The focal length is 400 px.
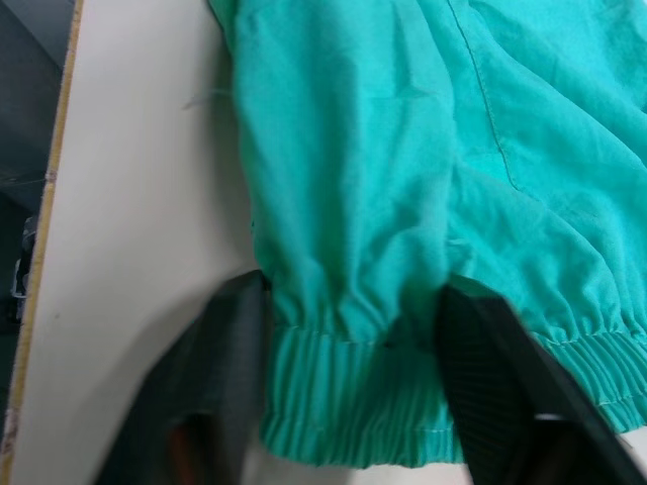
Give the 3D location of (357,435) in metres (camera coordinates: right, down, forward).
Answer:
(0.007, 0.042, 0.084)

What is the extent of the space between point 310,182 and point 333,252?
17 mm

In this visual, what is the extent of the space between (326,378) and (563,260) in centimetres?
7.8

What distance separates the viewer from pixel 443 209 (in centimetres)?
9.9

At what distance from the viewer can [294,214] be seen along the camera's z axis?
9.0 centimetres

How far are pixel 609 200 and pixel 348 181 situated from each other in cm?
9.7

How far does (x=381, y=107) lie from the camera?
102mm

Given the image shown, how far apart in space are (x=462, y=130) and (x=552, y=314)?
61 millimetres

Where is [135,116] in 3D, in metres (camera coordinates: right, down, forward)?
(-0.056, -0.036, 0.117)

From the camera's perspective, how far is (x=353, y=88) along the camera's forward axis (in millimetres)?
98

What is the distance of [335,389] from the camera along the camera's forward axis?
83 mm

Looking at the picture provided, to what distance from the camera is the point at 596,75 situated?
0.506 feet

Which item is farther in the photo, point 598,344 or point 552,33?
point 552,33

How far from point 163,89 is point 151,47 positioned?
17 millimetres

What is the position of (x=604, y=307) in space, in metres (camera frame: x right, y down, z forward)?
(0.078, 0.019, 0.110)

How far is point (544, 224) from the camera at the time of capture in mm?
115

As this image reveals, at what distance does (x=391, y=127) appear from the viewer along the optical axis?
0.101m

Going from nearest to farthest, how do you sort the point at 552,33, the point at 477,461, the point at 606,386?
1. the point at 477,461
2. the point at 606,386
3. the point at 552,33

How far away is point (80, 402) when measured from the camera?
8.5cm

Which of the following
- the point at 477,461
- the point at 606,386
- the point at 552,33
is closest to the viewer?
the point at 477,461

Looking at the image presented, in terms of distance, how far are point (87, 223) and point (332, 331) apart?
0.068 m

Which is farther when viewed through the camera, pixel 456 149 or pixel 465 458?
pixel 456 149

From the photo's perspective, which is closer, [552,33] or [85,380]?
[85,380]
